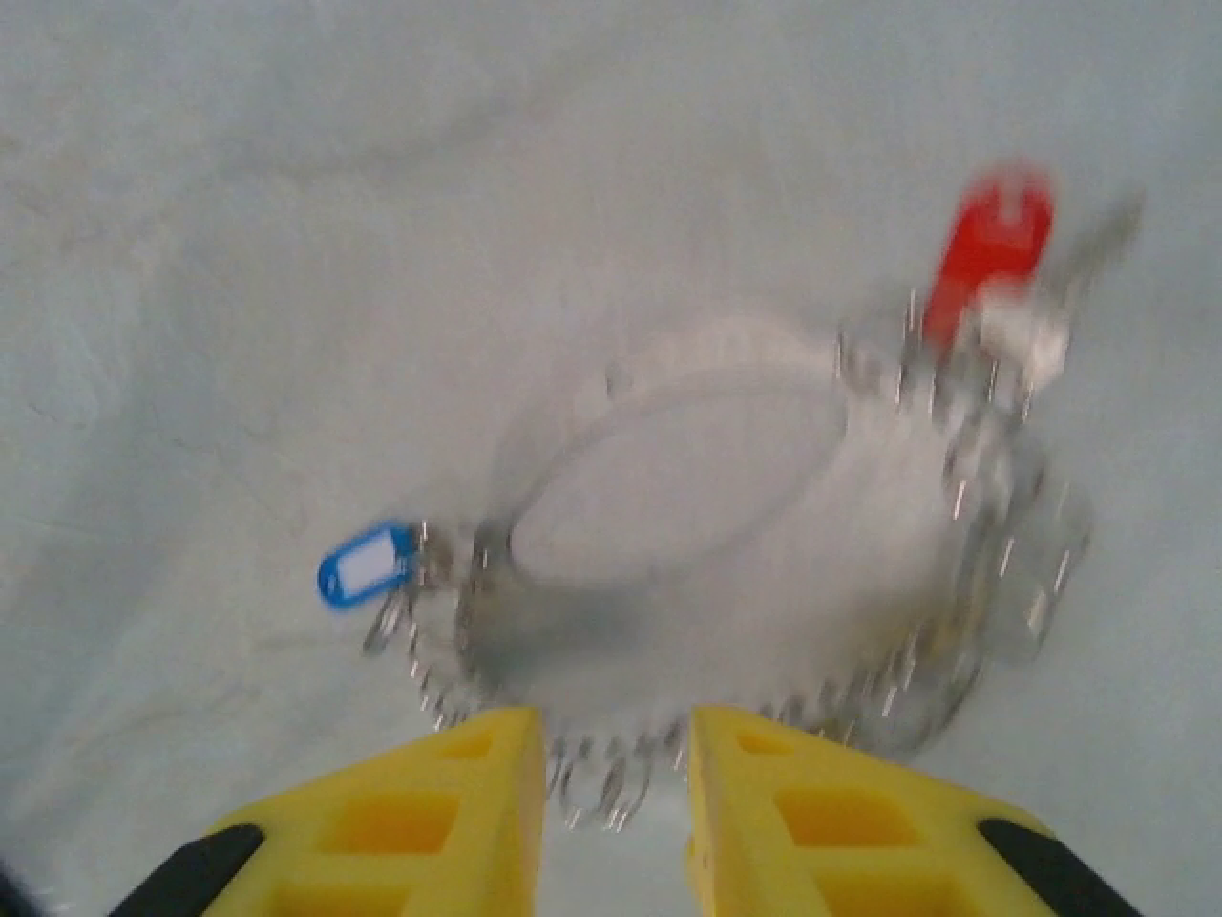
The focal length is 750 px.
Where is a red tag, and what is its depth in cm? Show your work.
Pixel: (1003, 228)
Endpoints: (947, 245), (1032, 274)
Apparent span = sqrt((1032 - 947)**2 + (274 - 245)**2) = 90 px
True span ~ 2.2 cm
Distance = focal length * true span / apparent span = 750 * 2.2 / 90 = 18.3 cm
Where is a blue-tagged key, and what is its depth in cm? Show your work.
Pixel: (371, 562)
Endpoints: (353, 537), (381, 593)
Apparent span = sqrt((381 - 353)**2 + (593 - 537)**2) = 63 px
True span ~ 2.4 cm
Distance = focal length * true span / apparent span = 750 * 2.4 / 63 = 28.6 cm
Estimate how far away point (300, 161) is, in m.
0.30
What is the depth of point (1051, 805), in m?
0.18
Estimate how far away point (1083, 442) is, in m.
0.18
